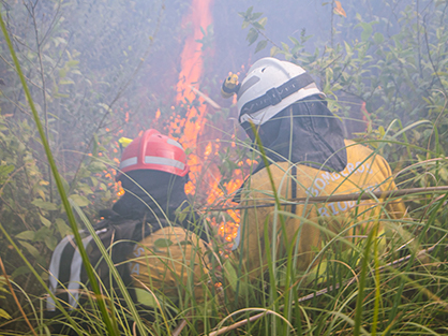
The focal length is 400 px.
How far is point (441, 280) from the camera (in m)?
0.640
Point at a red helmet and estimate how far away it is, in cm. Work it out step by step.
Location: (154, 154)
Edge pixels: (122, 152), (185, 157)
Apparent size = √((185 − 122)² + (157 − 152)²) = 63 px
Actual size ≈ 25.7 cm
Depth = focal length × actual size ÷ apparent size = 400 × 25.7 ÷ 63 = 163.2 cm
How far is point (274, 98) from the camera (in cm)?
154.7
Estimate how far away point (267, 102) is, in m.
1.559
